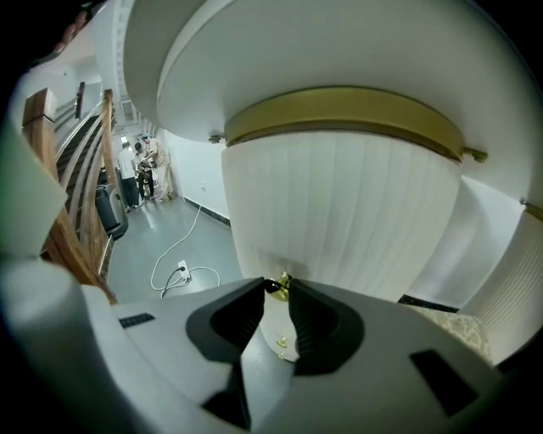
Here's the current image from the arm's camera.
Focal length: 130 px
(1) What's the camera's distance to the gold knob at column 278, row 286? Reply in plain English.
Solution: The camera sees the gold knob at column 278, row 286 at a depth of 0.104 m.
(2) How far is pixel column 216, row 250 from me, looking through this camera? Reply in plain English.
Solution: The estimated depth of pixel column 216, row 250 from the camera is 1.017 m.
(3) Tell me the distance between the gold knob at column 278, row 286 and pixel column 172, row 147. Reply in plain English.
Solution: Going straight from the gold knob at column 278, row 286 to pixel column 172, row 147 covers 3.198 m.
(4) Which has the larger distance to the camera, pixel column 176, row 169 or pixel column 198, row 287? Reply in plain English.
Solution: Looking at pixel column 176, row 169 and pixel column 198, row 287, the one further back is pixel column 176, row 169.
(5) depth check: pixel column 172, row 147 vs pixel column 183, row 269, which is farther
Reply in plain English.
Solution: Comparing how far pixel column 172, row 147 and pixel column 183, row 269 are from the camera, the farther is pixel column 172, row 147.
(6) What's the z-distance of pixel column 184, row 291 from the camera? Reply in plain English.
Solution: Along the camera's viewing axis, pixel column 184, row 291 is 0.639 m out.
